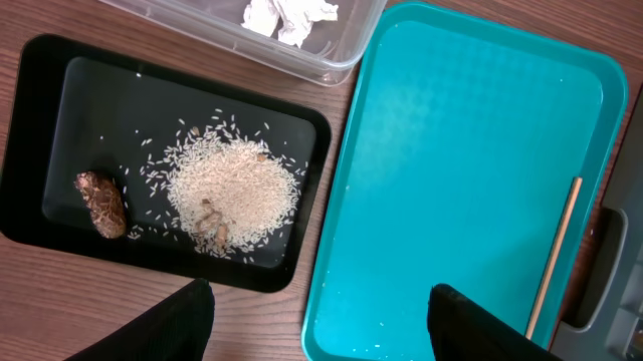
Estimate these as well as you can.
Input: dist the spot at [546, 247] to the spot at [221, 212] in centimetres? A rough figure will do.
Output: 39
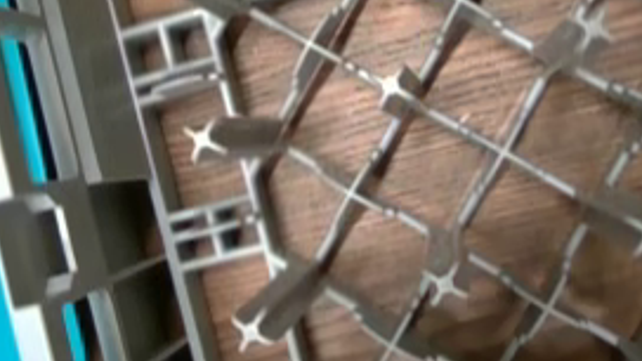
Input: dist the spot at [90, 284] to the spot at [43, 34] in centimetres? A rough figure will do.
Output: 8
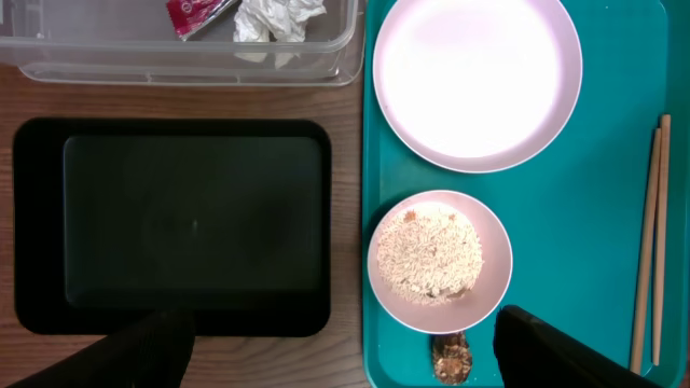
Input: dist the spot at [228, 366] to the spot at [565, 301] in centimetres? A rough figure will do.
Output: 33
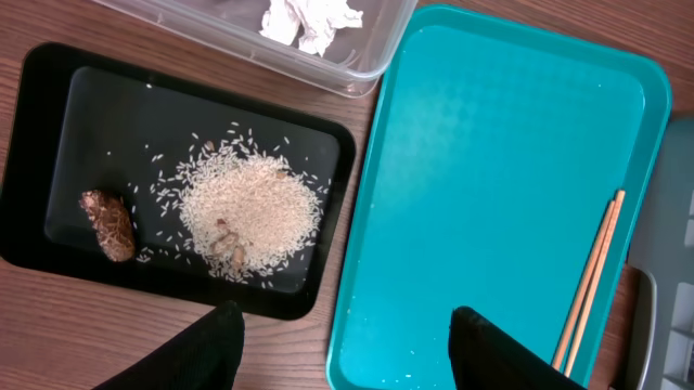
Input: dist the spot at [350, 137] to the spot at [382, 373] in centimetres? A rough figure will do.
Output: 26
